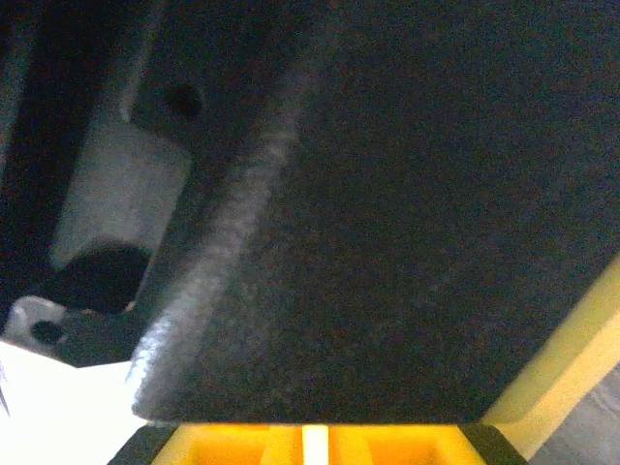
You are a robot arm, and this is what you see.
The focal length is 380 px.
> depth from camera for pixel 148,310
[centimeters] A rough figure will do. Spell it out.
Four centimetres
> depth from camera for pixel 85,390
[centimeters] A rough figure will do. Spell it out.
Seventeen centimetres
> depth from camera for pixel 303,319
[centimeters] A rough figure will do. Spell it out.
Three centimetres
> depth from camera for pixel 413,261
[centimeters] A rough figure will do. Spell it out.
Three centimetres
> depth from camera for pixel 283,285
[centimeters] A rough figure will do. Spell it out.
Three centimetres
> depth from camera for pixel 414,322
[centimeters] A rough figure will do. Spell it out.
Four centimetres
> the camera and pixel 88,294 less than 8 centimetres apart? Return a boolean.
True
